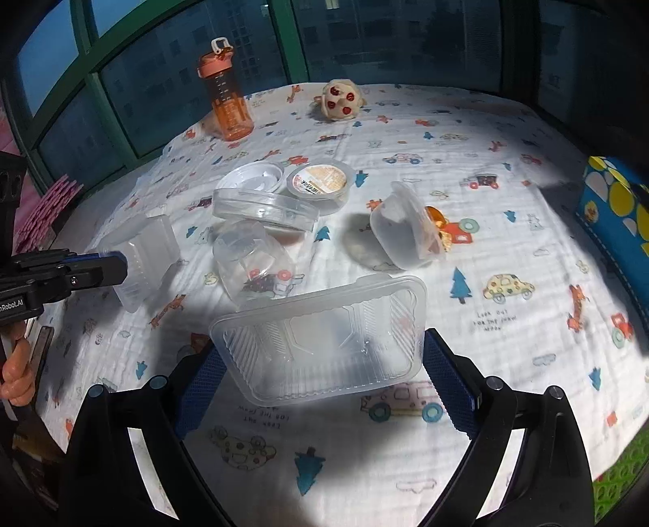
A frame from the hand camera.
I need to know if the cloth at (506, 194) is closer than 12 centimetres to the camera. No
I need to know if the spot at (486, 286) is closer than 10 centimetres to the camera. No
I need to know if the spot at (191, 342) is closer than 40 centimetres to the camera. Yes
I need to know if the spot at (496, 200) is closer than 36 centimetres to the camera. Yes
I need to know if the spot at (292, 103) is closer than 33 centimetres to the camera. No
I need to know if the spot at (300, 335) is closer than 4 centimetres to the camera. No
